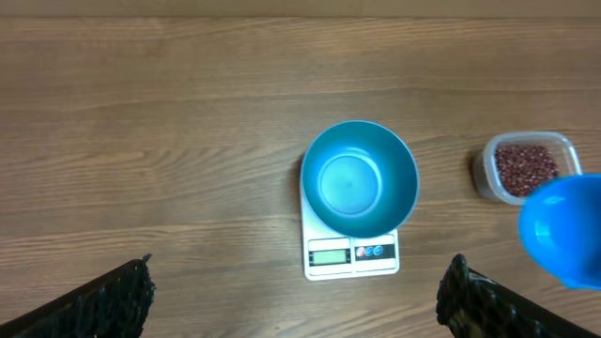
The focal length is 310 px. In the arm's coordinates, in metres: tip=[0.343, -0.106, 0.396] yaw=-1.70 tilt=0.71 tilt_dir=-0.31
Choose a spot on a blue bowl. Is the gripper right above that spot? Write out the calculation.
Blue bowl: pixel (360, 175)
Spot straight below the gripper: (262, 250)
Gap right in the picture ≈ 0.149 m
Gap up in the picture ≈ 0.118 m
Picture right, in the arm's axes = (cos(yaw), sin(yaw)) = (cos(-1.70), sin(-1.70)) = (-0.129, -0.992)
Picture up, in the arm's axes = (-sin(yaw), cos(yaw)) = (0.992, -0.129)
Move = gap right · picture right + gap up · picture up = 0.149 · (-0.129, -0.992) + 0.118 · (0.992, -0.129) = (0.098, -0.163) m
New position = tip + move = (0.343, -0.106) + (0.098, -0.163) = (0.441, -0.269) m
Distance to move = √(0.098² + (-0.163)²) = 0.190 m
Lined up (within 0.02 m)? 0.190 ≥ 0.02, so no
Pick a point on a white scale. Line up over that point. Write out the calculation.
White scale: pixel (341, 256)
Spot straight below the gripper: (262, 250)
Gap right in the picture ≈ 0.122 m
Gap up in the picture ≈ -0.008 m
Picture right, in the arm's axes = (cos(yaw), sin(yaw)) = (cos(-1.70), sin(-1.70)) = (-0.129, -0.992)
Picture up, in the arm's axes = (-sin(yaw), cos(yaw)) = (0.992, -0.129)
Move = gap right · picture right + gap up · picture up = 0.122 · (-0.129, -0.992) + (-0.008) · (0.992, -0.129) = (-0.024, -0.120) m
New position = tip + move = (0.343, -0.106) + (-0.024, -0.120) = (0.319, -0.226) m
Distance to move = √((-0.024)² + (-0.120)²) = 0.122 m
Lined up already (within 0.02 m)? 0.122 ≥ 0.02, so no
